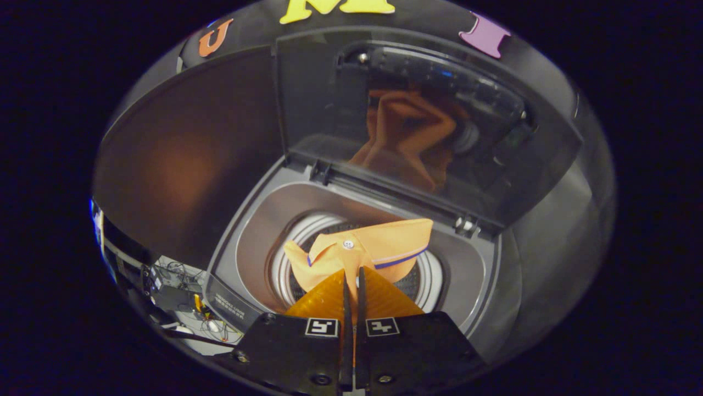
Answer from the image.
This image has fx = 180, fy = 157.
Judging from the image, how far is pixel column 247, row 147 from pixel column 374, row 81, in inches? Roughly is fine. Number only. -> 9
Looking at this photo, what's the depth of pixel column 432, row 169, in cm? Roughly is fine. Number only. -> 19
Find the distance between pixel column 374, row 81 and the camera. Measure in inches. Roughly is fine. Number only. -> 5
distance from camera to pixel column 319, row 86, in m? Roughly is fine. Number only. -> 0.15
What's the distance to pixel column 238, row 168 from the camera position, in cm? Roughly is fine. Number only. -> 24
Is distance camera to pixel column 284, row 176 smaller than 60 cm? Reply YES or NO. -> YES
